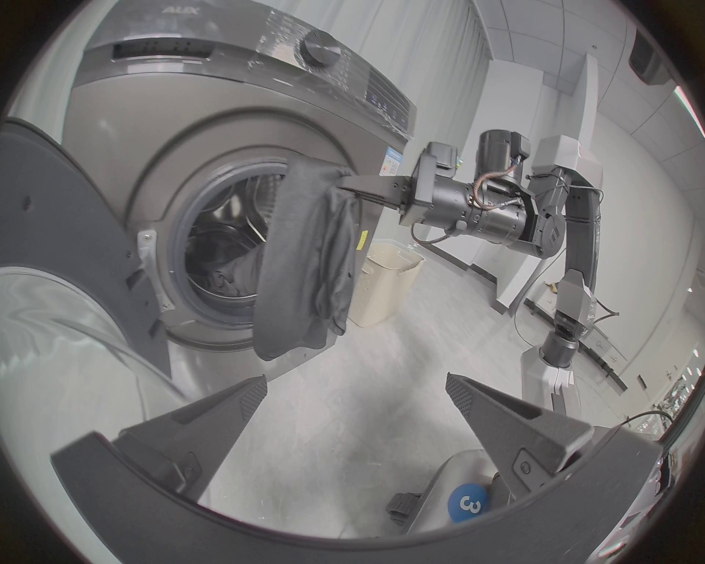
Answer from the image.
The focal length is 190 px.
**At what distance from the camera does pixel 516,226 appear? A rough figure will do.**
0.17 m

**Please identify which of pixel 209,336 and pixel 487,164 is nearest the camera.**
pixel 487,164

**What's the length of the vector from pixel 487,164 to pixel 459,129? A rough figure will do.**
2.26 m

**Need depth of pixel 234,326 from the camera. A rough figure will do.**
0.34 m

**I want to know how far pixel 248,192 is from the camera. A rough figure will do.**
0.47 m

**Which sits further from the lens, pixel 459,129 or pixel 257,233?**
pixel 459,129

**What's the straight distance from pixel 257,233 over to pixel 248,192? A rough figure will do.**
0.14 m

